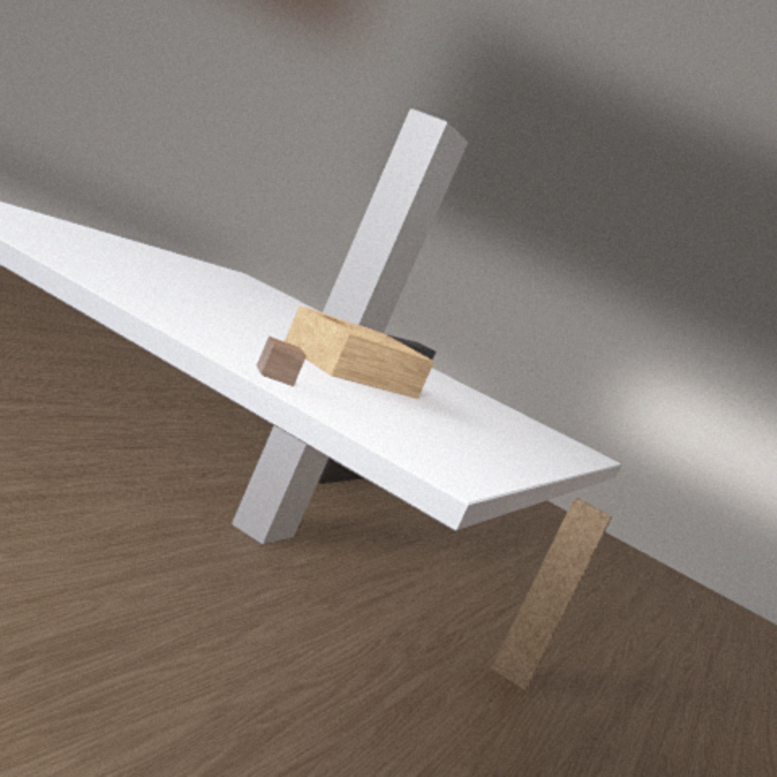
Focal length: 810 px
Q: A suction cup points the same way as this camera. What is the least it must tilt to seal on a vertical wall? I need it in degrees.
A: 9
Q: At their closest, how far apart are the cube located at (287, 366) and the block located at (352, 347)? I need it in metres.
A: 0.14
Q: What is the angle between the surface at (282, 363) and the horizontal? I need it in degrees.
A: 90
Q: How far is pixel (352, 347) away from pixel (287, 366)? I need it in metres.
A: 0.19
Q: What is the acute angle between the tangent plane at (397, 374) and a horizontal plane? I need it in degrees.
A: 90
